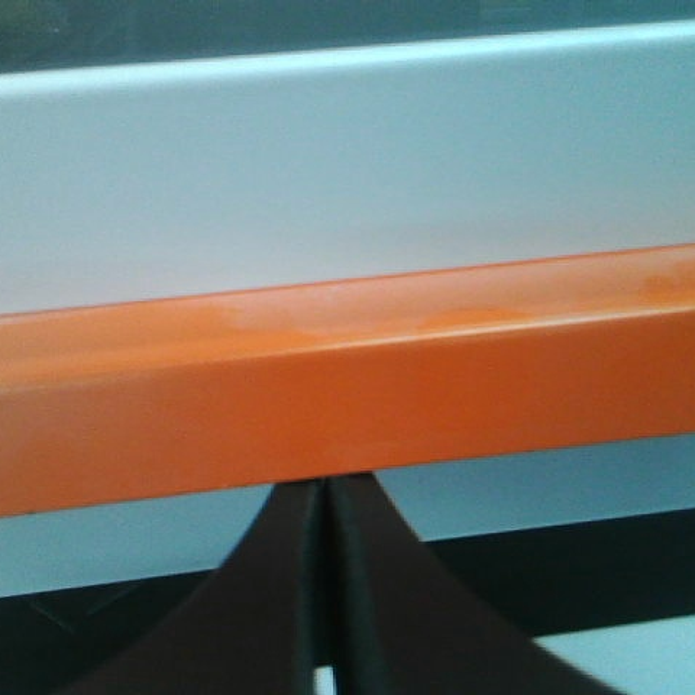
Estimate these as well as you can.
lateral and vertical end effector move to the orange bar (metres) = left: 0.045; up: 0.019
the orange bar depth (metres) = 0.107
